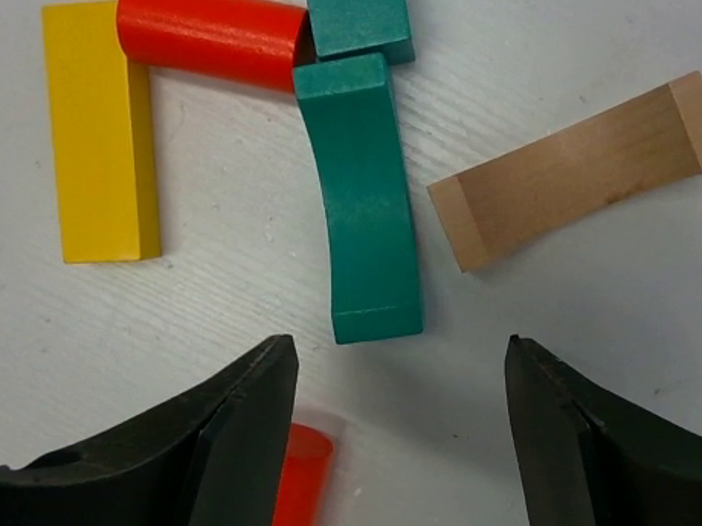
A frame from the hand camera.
- With pixel x increasing to the right, is the red cylinder at (177, 25)'s x-coordinate minus the image centre's x negative or positive? Answer in JSON.
- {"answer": "negative"}
- If this photo were flipped top-to-bottom, would the teal curved block at (344, 93) appear to the left or right of the yellow bar? Answer in JSON.
- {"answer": "right"}
- Which way in the image should the yellow bar be dragged so it ends up nearer the teal curved block at (344, 93), right or left? Answer in JSON.
- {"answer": "right"}
